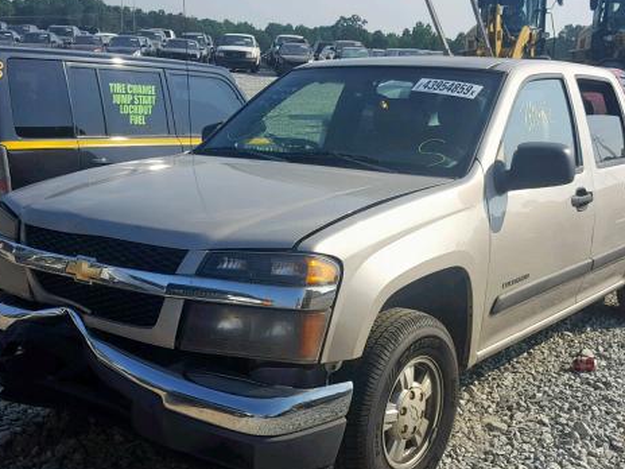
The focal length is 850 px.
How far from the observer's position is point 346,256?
3018 millimetres

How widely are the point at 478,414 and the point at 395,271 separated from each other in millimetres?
1577

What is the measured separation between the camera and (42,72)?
6290 mm

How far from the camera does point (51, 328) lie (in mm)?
3166

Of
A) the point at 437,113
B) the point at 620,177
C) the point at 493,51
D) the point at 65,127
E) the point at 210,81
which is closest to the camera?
the point at 437,113

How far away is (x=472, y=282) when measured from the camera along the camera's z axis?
3.72 meters

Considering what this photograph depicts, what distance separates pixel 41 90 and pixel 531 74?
11.7 ft

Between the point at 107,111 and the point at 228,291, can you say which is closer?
the point at 228,291

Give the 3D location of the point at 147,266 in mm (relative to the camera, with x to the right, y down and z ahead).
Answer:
(-592, 114, 3065)

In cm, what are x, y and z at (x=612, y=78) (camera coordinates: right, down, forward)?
(198, -103, 555)

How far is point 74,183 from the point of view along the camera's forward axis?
3850 millimetres

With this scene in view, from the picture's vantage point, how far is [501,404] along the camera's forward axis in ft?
14.9

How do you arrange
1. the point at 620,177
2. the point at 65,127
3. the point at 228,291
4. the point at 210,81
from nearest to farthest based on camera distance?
the point at 228,291 < the point at 620,177 < the point at 65,127 < the point at 210,81

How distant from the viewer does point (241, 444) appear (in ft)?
9.26

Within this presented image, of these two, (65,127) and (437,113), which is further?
(65,127)

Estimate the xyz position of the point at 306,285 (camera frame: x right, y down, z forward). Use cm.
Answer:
(-2, 17, 290)

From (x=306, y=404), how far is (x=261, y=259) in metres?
0.52

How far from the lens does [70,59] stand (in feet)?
21.6

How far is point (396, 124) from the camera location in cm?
426

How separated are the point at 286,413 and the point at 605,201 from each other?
9.46 feet

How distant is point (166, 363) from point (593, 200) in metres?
2.80

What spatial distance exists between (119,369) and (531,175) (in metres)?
2.03

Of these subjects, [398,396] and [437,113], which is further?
[437,113]
